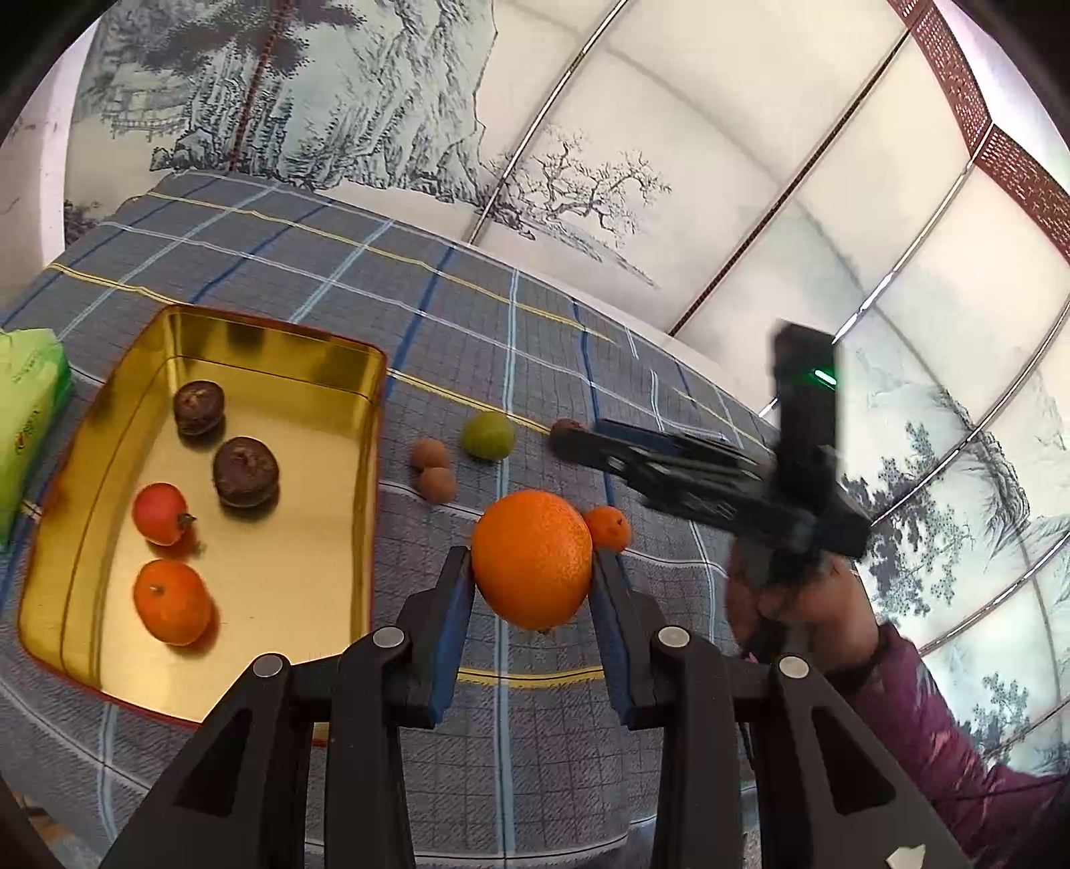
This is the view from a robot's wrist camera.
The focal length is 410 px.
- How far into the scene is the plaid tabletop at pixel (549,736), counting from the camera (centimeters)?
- Roughly 19.5 centimeters.
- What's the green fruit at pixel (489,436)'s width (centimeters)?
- Looks like 4.0 centimeters.
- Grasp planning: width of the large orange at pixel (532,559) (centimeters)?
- It's about 3.2 centimeters across.
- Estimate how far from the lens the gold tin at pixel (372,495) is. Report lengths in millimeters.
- Roughly 193 millimeters from the viewpoint.
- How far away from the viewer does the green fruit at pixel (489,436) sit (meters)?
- 0.289 meters or so.
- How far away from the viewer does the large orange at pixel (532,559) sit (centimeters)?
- Looks like 10.2 centimeters.
